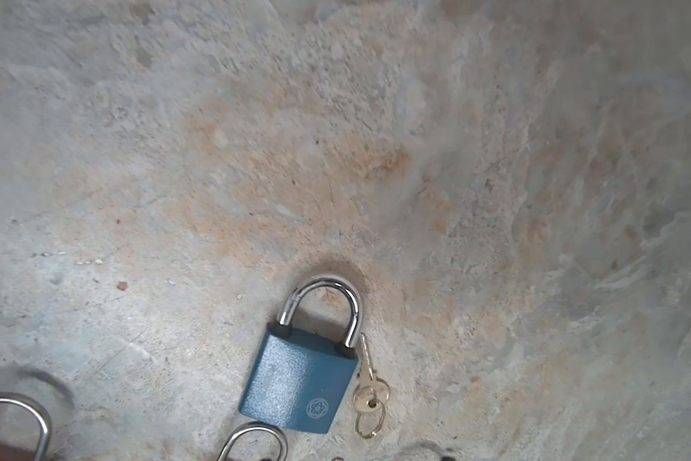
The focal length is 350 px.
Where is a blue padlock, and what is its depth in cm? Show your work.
Pixel: (305, 365)
Edge pixels: (283, 427), (336, 274)
Apparent size = sqrt((336 - 283)^2 + (427 - 274)^2) = 162 px
True size: about 6.9 cm
Depth = focal length * true size / apparent size = 350 * 6.9 / 162 = 14.9 cm
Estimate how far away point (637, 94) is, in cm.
16.4
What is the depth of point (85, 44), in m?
0.12
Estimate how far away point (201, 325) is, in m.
0.16
